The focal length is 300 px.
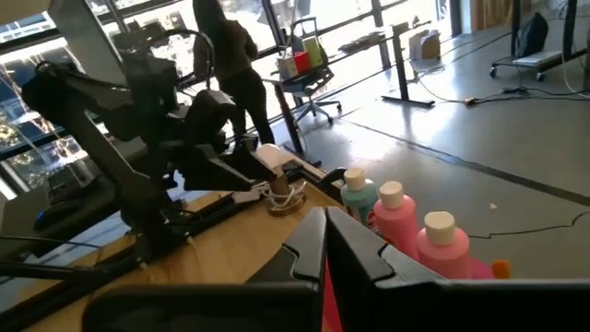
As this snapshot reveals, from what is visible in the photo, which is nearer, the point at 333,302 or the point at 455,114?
the point at 333,302

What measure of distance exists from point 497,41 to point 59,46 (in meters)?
5.251

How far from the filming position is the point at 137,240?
0.705 metres

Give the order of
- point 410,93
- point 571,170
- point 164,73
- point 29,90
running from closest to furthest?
1. point 164,73
2. point 29,90
3. point 571,170
4. point 410,93

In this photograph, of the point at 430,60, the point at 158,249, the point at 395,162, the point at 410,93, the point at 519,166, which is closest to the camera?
the point at 158,249

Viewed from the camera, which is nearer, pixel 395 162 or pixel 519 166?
pixel 519 166

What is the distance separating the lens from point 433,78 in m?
3.571

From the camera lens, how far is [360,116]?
3.268 metres

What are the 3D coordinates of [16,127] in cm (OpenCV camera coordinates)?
(-275.5, -36.5, 286.3)

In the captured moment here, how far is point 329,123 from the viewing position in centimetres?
341.3

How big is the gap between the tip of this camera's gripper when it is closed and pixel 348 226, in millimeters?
24

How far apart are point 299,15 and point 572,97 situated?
2756 mm

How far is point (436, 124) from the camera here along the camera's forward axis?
8.625 feet

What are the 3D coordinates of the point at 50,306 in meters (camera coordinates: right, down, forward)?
(-0.511, 0.287, 0.603)

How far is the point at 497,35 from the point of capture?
433.9cm

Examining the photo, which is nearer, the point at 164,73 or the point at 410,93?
the point at 164,73

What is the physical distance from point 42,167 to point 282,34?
291.5cm

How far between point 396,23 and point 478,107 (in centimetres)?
104.3

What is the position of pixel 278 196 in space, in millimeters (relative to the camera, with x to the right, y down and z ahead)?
(-49, 69, 664)

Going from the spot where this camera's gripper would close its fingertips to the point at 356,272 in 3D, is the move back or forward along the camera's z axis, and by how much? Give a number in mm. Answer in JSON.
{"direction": "back", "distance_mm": 41}

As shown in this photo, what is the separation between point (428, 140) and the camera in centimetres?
242.8

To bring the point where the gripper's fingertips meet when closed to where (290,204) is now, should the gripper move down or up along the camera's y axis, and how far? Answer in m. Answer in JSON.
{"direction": "down", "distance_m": 0.066}

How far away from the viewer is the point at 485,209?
5.316ft

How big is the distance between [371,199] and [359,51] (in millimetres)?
2385

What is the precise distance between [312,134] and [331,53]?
100.3 cm

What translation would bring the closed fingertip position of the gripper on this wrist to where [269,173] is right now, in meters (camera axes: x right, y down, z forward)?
(-0.053, -0.007, 0.298)

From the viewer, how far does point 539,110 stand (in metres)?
2.305
